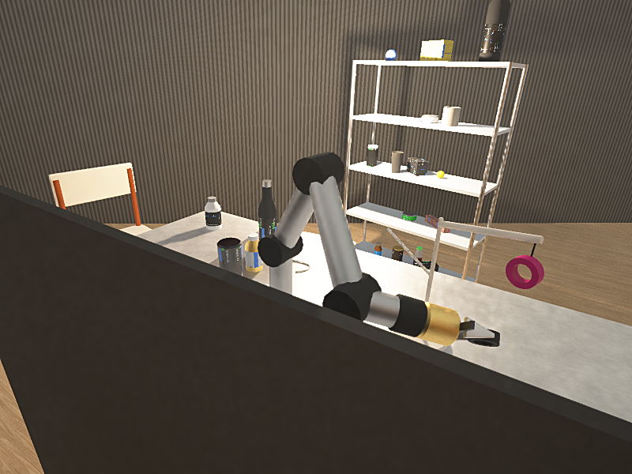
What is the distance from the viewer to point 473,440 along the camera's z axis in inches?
12.19

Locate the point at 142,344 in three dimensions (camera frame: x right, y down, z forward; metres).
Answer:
(-0.260, 0.161, 0.568)

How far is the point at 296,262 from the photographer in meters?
1.178

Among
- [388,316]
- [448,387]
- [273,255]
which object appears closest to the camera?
[448,387]

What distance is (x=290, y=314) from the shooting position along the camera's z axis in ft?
1.232

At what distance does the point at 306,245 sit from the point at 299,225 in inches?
20.83

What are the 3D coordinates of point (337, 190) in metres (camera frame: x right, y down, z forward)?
(0.040, -0.084, 0.689)

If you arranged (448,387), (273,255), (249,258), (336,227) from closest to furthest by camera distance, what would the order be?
(448,387) → (336,227) → (273,255) → (249,258)

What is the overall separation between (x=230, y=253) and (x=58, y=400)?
0.528 m

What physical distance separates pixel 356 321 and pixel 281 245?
459 mm

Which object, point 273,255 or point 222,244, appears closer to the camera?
point 273,255

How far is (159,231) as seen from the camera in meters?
1.369

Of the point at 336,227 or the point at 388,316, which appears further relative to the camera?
the point at 336,227

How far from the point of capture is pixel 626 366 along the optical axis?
2.611 feet

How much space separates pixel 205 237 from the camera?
1331 mm

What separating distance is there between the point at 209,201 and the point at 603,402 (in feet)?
3.973

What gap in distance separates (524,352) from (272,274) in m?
0.577

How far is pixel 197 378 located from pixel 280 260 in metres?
0.332

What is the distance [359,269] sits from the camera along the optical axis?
618mm

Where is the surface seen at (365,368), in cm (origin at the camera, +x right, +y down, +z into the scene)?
(4.5, 12.1, 34.7)

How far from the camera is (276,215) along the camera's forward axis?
1.212m

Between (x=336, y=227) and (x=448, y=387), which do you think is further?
(x=336, y=227)

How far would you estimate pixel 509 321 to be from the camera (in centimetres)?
92.9
